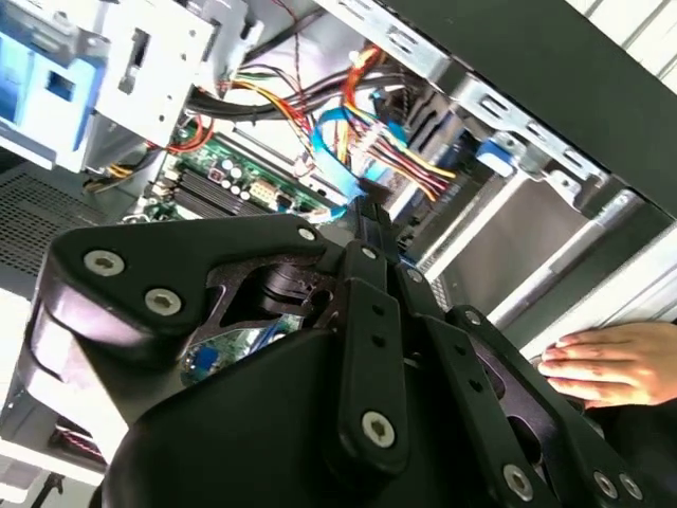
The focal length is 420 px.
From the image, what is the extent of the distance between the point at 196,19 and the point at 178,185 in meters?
0.212

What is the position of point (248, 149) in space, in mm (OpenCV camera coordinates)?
(-76, -87, 356)

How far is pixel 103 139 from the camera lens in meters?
0.217

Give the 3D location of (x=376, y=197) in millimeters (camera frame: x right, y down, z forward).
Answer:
(15, -21, 165)

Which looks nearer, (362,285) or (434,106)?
(362,285)

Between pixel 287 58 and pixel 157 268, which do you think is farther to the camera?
pixel 287 58

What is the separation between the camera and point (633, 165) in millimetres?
181

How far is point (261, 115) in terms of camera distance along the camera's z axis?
0.291m

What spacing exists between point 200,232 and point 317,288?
0.125ft

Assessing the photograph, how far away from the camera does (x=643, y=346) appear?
41.0cm

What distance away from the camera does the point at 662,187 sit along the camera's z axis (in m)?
0.185

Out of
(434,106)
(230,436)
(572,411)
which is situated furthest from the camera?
(434,106)

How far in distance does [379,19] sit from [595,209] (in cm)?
13.1

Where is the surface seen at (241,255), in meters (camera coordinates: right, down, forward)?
(-0.021, 0.001, 0.094)

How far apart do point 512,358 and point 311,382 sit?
0.062 meters

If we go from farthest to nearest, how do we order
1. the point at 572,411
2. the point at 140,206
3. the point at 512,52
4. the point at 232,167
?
1. the point at 140,206
2. the point at 232,167
3. the point at 512,52
4. the point at 572,411

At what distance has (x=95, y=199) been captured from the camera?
1.172ft

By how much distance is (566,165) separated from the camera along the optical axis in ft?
0.614

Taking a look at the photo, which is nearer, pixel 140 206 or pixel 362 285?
pixel 362 285

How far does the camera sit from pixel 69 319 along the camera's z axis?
0.067 metres

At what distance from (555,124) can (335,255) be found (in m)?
0.117

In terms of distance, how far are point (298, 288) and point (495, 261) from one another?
0.216 metres

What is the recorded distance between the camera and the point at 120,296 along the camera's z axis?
6.7 cm
